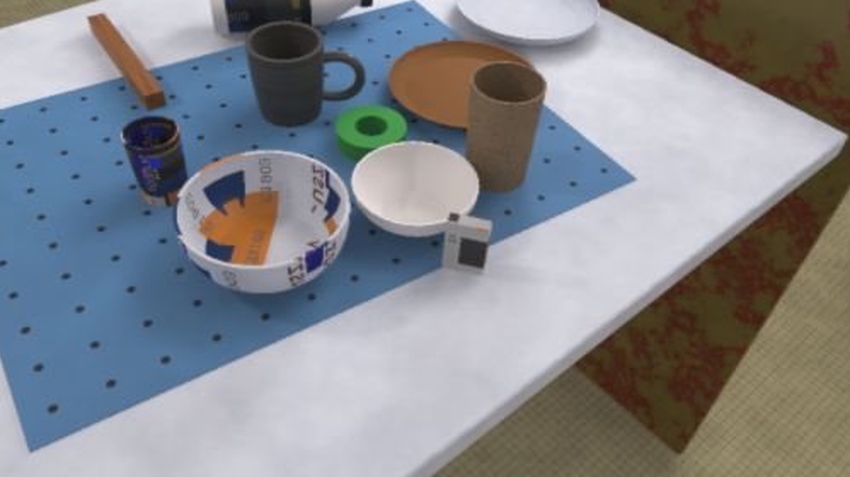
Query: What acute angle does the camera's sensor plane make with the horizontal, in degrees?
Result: 45°
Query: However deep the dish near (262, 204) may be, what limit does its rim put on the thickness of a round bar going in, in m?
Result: 0.129m
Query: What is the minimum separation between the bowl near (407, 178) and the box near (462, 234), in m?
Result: 0.006m
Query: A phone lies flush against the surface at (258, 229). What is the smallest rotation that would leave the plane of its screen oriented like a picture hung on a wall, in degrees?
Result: 90°
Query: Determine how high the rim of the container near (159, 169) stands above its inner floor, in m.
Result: 0.059m
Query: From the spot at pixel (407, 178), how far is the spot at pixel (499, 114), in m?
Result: 0.109m
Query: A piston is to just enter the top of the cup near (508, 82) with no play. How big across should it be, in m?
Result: 0.061m
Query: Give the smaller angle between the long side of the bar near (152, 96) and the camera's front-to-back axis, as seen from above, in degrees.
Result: 38°
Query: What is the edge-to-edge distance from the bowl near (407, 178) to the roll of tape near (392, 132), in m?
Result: 0.020m
